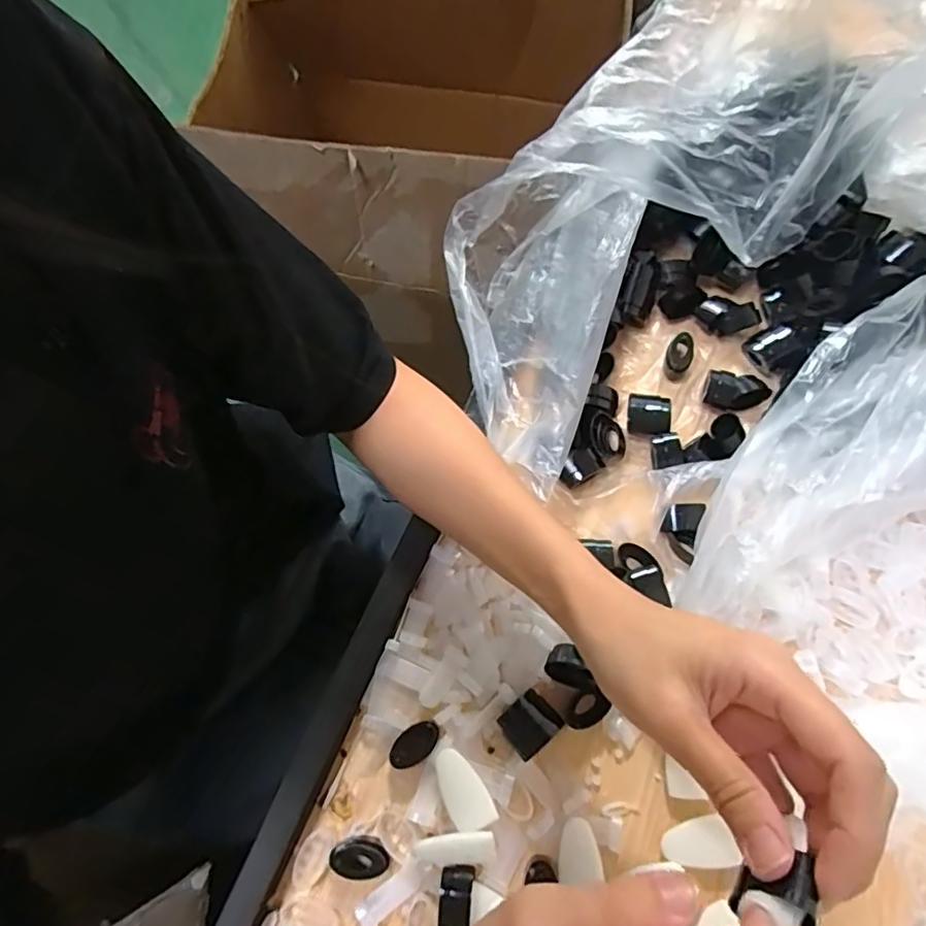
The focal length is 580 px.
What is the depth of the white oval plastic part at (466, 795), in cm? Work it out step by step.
Edges: (443, 748), (480, 830)
Physical span ≈ 5.3 cm
Apparent span = √((480 − 443)² + (830 − 748)²) = 90 px
Distance = focal length × physical span ÷ apparent span = 580 × 5.3 ÷ 90 = 34.2 cm
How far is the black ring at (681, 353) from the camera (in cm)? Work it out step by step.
Edges: (687, 331), (673, 373)
Physical span ≈ 3.4 cm
Apparent span = √((687 − 673)² + (373 − 331)²) = 44 px
Distance = focal length × physical span ÷ apparent span = 580 × 3.4 ÷ 44 = 44.8 cm
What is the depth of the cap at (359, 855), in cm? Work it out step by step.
Edges: (328, 857), (390, 857)
Physical span ≈ 3.5 cm
Apparent span = 390 − 328 = 62 px
Distance = focal length × physical span ÷ apparent span = 580 × 3.5 ÷ 62 = 32.7 cm
